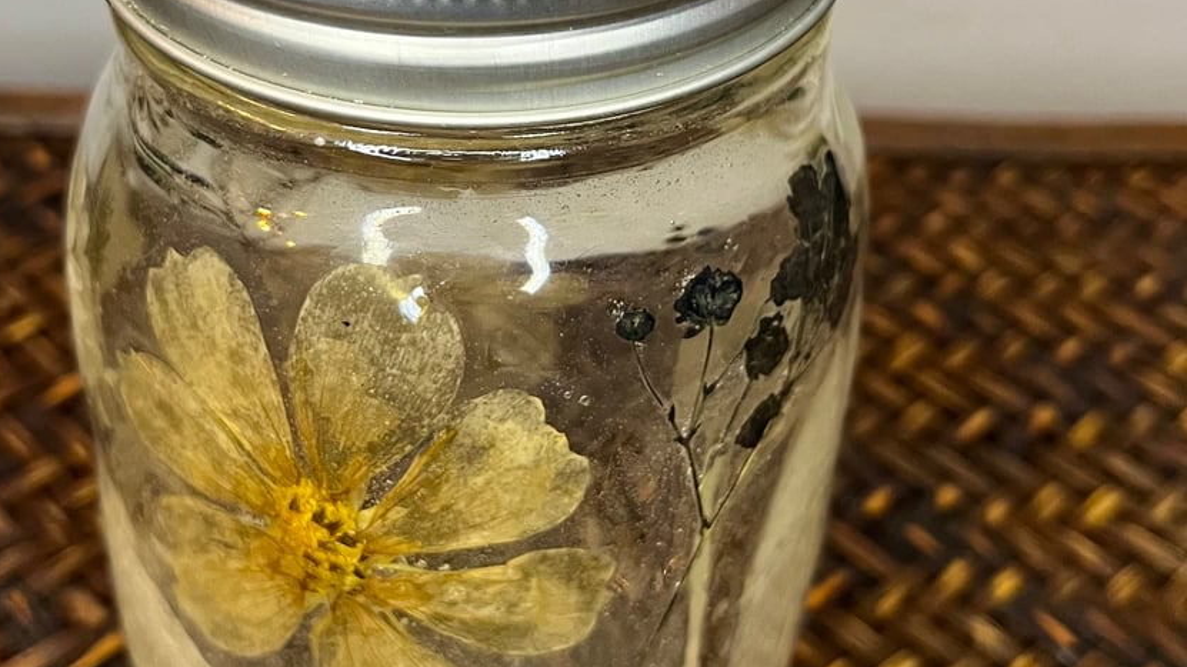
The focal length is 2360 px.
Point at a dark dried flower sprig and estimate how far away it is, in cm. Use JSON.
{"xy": [819, 243], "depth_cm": 24.5}
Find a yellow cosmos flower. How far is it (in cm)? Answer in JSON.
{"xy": [322, 493], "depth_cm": 23.7}
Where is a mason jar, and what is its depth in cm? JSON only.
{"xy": [463, 250], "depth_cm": 22.6}
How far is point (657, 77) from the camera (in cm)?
21.8
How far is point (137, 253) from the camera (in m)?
0.244
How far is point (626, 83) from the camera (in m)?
0.217
